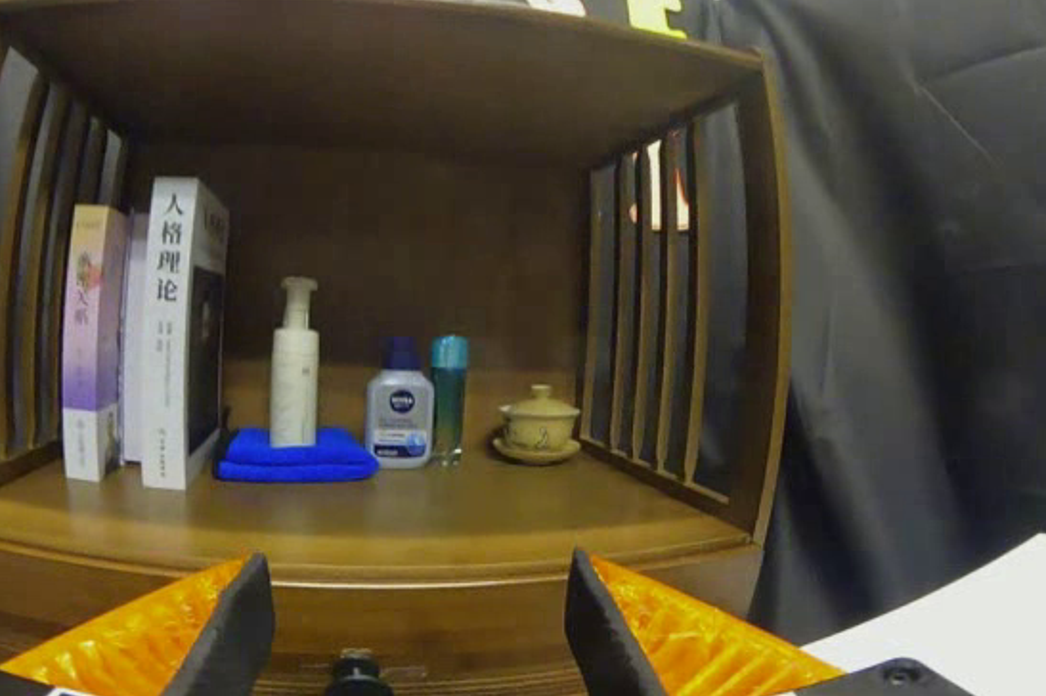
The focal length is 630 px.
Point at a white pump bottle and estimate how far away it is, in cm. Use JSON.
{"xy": [293, 341], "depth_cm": 55.5}
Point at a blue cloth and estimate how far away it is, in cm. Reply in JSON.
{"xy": [335, 459], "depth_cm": 50.5}
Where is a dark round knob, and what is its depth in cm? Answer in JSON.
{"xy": [352, 695], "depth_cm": 26.1}
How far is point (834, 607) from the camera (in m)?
0.887
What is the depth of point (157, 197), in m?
0.438
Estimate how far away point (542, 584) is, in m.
0.321
